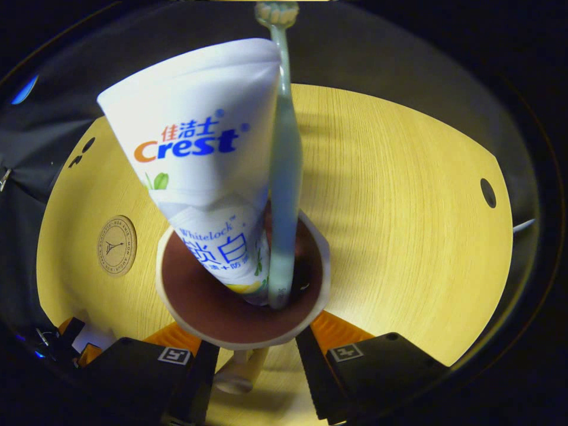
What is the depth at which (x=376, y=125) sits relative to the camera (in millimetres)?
207

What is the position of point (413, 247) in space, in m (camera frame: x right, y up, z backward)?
(0.136, -0.037, -0.160)

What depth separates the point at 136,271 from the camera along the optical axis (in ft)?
0.538

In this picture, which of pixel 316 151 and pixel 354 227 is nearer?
pixel 354 227

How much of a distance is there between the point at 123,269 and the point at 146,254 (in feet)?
0.172

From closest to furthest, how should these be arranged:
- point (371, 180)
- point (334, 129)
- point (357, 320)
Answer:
point (357, 320) → point (371, 180) → point (334, 129)

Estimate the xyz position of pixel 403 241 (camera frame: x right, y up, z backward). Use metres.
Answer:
(0.123, -0.030, -0.163)

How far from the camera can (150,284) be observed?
159mm

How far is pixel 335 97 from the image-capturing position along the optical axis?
0.740 feet

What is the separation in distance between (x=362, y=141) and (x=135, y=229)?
11.84 inches

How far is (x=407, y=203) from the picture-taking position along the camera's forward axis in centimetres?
17.4

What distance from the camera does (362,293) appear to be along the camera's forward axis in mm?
151

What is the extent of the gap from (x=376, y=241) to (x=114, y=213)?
0.328 meters

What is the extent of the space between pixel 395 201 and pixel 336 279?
0.354 feet

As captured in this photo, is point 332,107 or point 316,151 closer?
point 316,151

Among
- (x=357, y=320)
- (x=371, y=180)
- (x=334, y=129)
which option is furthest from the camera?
(x=334, y=129)

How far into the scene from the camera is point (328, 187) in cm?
18.3

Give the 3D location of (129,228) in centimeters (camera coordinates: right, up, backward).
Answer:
(-19.2, -2.1, -18.0)

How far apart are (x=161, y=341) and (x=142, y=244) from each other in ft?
0.518

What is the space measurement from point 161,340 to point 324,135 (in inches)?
9.99

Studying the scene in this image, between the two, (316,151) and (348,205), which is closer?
(348,205)

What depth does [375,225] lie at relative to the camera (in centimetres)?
16.9

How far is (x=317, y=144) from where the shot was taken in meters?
0.200
